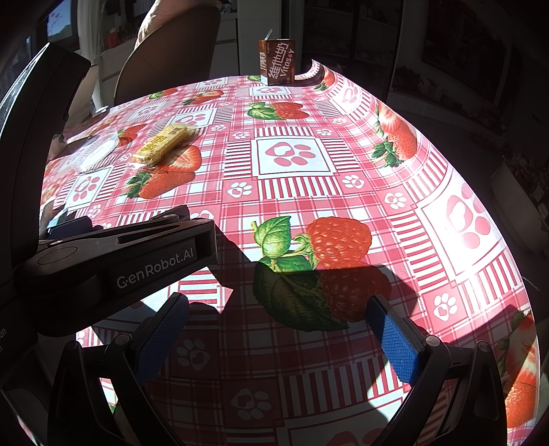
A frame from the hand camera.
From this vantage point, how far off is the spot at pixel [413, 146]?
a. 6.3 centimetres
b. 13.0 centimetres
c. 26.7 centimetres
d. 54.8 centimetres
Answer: b
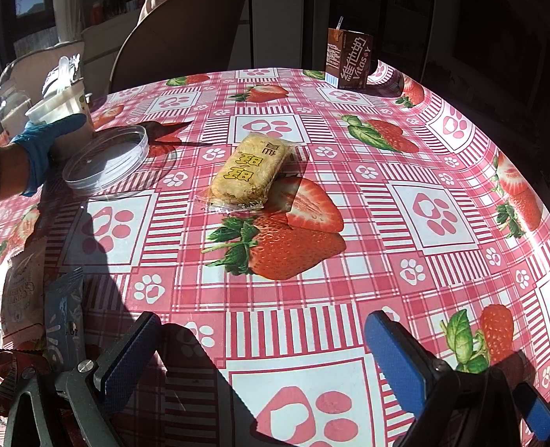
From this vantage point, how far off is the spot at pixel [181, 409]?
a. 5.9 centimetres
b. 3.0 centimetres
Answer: a
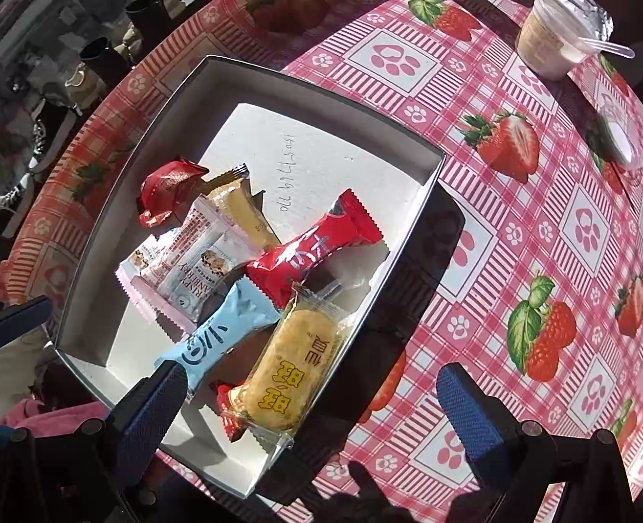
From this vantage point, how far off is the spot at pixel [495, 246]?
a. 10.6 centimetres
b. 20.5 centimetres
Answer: b
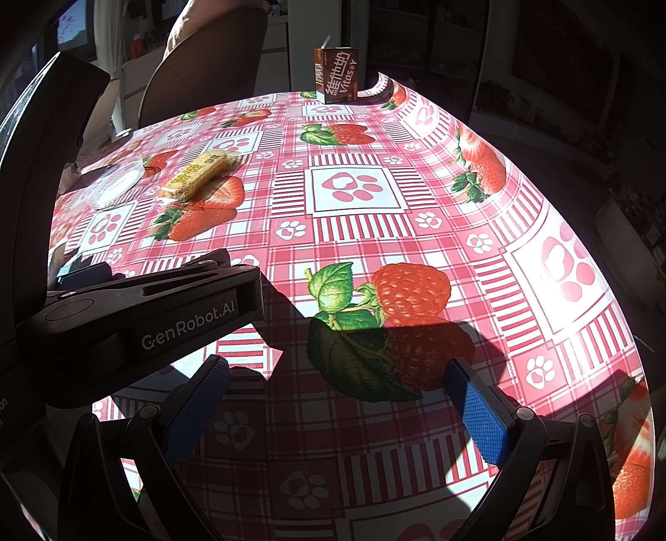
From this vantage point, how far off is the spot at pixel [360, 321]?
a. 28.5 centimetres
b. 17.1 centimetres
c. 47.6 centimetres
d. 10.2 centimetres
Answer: d
